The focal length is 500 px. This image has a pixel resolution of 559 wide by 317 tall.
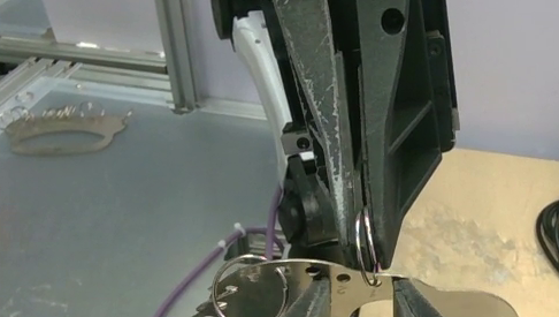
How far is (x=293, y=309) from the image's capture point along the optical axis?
0.112m

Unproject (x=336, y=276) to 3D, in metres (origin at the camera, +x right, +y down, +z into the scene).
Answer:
(0.017, 0.035, 0.149)

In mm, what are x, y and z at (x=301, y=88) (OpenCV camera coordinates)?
(8, -24, 177)

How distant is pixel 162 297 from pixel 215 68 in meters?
0.369

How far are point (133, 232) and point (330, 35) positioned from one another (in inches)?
18.66

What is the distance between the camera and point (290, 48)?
177 mm

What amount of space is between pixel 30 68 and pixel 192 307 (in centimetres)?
56.9

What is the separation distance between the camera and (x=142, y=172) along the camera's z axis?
678mm

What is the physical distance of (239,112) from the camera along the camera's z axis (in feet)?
2.551

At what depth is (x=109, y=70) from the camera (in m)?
0.892

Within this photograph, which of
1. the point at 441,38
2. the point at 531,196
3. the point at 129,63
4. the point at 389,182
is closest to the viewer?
the point at 389,182

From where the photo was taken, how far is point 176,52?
744 millimetres

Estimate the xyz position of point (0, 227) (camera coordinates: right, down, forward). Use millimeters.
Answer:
(-303, 78, 608)

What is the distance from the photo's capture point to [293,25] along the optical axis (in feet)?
0.584

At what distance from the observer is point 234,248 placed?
56.4cm

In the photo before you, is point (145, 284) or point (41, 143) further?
point (41, 143)

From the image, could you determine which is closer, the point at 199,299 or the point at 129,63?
the point at 199,299

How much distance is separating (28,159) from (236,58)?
0.987ft

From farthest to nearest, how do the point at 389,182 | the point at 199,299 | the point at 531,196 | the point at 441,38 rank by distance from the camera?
1. the point at 531,196
2. the point at 199,299
3. the point at 441,38
4. the point at 389,182

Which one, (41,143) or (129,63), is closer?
(41,143)

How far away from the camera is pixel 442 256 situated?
548 mm

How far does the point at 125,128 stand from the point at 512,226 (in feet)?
1.783

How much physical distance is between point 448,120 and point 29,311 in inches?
18.42
